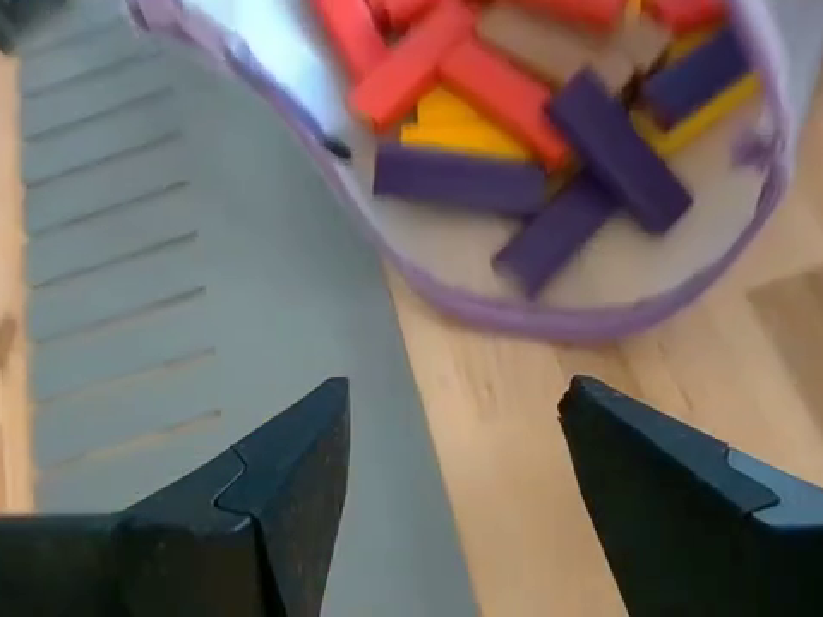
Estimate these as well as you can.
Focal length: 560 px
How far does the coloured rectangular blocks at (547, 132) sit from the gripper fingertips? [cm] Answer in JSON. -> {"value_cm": 17}
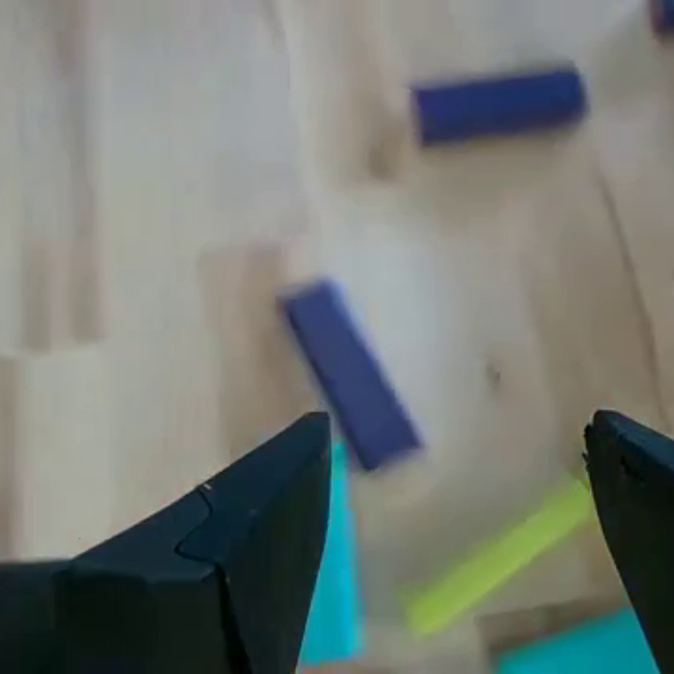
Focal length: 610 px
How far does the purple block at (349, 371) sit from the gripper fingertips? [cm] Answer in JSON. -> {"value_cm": 13}
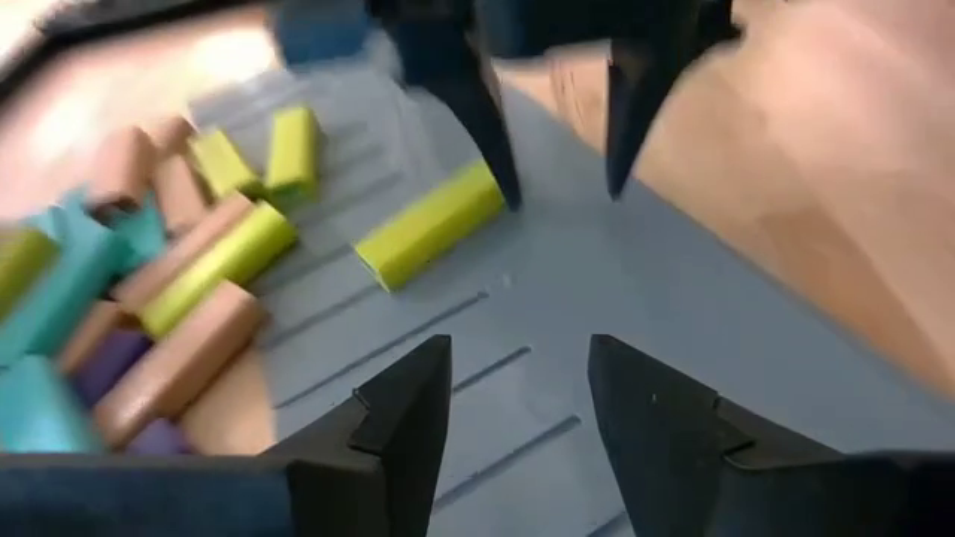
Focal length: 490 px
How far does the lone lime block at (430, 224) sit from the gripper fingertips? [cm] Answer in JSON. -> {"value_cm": 12}
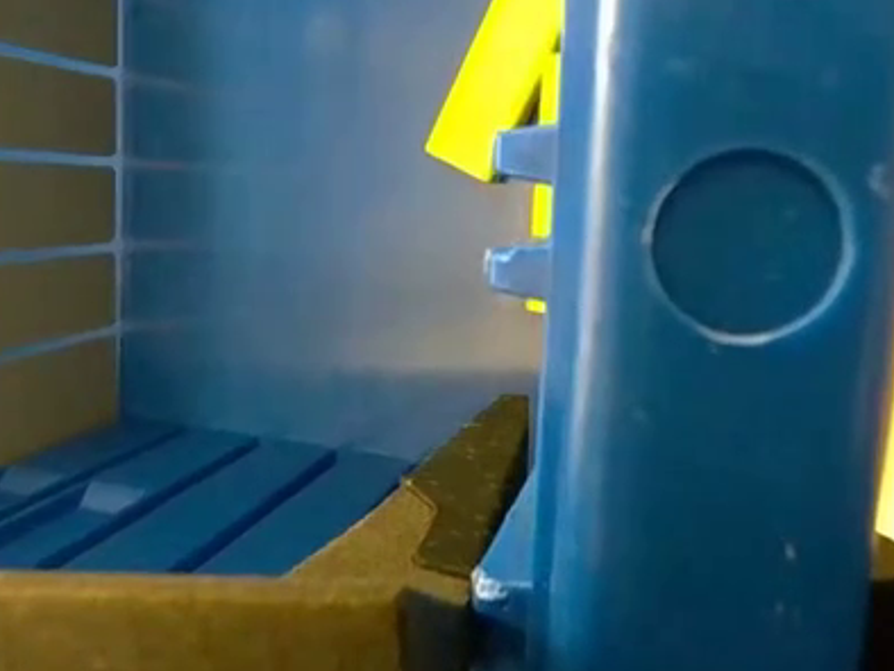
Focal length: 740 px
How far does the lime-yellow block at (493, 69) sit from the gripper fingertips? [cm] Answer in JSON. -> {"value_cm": 17}
